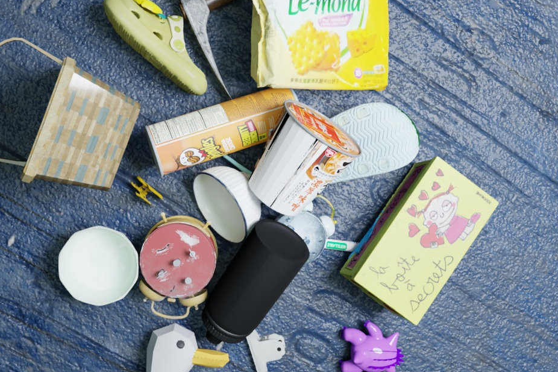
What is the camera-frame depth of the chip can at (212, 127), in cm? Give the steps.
Opposite edges: (149, 143), (297, 98)
Actual size parallel to the image plane ≈ 22.3 cm
Size in pixels = √((297 - 149)² + (143 - 98)²) = 155 px
Focal length ≈ 550 px
Distance from the camera = focal length · actual size / size in pixels = 550 · 22.3 / 155 = 79.1 cm
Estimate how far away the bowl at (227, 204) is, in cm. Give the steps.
Opposite edges: (204, 170), (243, 239)
Actual size parallel to the image plane ≈ 11.7 cm
Size in pixels = √((243 - 204)² + (239 - 170)²) = 79 px
Distance from the camera = focal length · actual size / size in pixels = 550 · 11.7 / 79 = 81.5 cm
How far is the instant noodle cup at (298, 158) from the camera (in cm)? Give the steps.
Opposite edges: (329, 118), (261, 202)
Actual size parallel to the image plane ≈ 14.7 cm
Size in pixels = √((329 - 261)² + (202 - 118)²) = 108 px
Distance from the camera = focal length · actual size / size in pixels = 550 · 14.7 / 108 = 74.9 cm
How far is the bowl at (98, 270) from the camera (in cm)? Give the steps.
Opposite edges: (57, 265), (139, 265)
Actual size parallel to the image plane ≈ 12.2 cm
Size in pixels = 139 - 57 = 82 px
Distance from the camera = focal length · actual size / size in pixels = 550 · 12.2 / 82 = 81.8 cm
